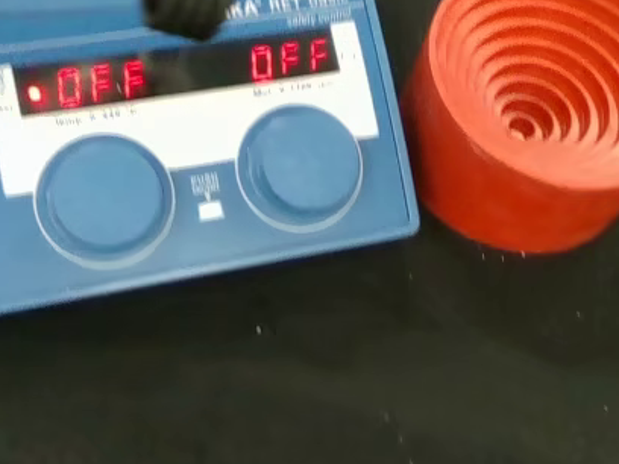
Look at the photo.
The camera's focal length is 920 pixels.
1. In this picture, how far from the camera is the red ribbed stand (inches)? If it isn't there, say "n/a".
13.9 inches
2. Say how far the heater at (141, 153) is from point (243, 413). [inches]
If it isn't there, say "n/a".
3.5 inches
